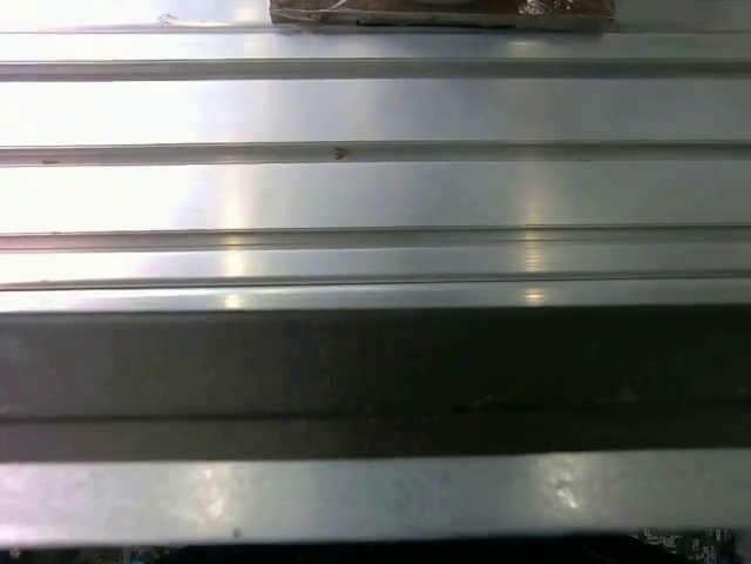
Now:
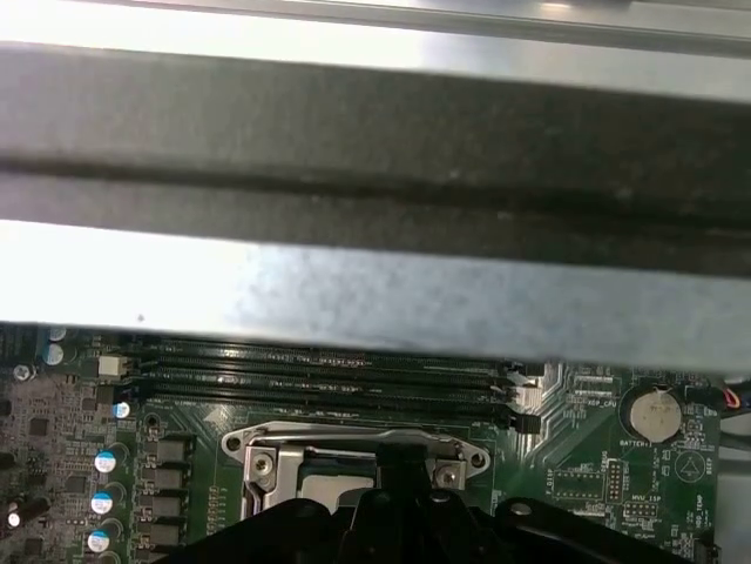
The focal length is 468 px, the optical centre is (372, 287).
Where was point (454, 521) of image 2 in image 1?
out of view
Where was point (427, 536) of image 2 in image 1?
out of view
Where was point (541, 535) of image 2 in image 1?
out of view
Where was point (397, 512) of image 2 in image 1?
out of view
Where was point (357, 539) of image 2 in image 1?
out of view
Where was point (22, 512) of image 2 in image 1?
out of view
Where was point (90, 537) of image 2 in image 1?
out of view
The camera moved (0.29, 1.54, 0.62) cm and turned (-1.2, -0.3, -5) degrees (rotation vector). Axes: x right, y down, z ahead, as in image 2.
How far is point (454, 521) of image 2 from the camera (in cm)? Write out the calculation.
In image 1: out of view, so can't triangulate
Depth by eye ≈ 10.1 cm
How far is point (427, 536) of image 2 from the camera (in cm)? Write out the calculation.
In image 1: out of view, so can't triangulate
Depth by eye ≈ 10.0 cm
